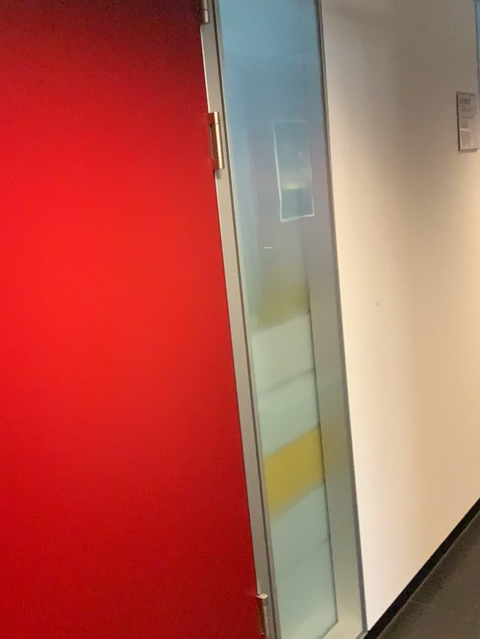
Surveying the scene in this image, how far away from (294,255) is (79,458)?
3.14ft

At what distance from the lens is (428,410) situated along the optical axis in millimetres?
2633

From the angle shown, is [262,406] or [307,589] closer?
[262,406]

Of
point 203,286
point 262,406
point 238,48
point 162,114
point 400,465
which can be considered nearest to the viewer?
point 162,114

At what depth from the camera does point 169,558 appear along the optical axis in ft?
5.02

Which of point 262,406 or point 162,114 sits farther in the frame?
point 262,406

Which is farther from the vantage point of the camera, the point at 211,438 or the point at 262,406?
the point at 262,406

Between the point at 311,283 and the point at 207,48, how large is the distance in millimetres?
736

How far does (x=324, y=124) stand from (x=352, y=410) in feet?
2.73

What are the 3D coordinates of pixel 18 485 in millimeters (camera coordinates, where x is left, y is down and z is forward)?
(366, 275, 1208)

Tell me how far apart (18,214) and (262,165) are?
0.98 m

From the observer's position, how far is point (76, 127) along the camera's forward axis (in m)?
1.28

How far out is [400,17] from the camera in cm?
237

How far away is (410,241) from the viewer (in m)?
2.48

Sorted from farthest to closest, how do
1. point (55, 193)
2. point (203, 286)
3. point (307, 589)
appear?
point (307, 589) → point (203, 286) → point (55, 193)

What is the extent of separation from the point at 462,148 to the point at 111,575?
2162 millimetres

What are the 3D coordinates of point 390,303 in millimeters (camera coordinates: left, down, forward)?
(-480, -51, 2356)

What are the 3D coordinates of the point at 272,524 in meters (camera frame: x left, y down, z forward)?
(-0.09, 0.56, 2.04)

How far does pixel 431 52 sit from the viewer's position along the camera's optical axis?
8.49 feet

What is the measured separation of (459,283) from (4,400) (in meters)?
2.07

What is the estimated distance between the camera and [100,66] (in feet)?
4.32

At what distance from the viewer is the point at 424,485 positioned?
8.62 ft

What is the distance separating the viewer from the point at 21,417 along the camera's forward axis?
121 centimetres
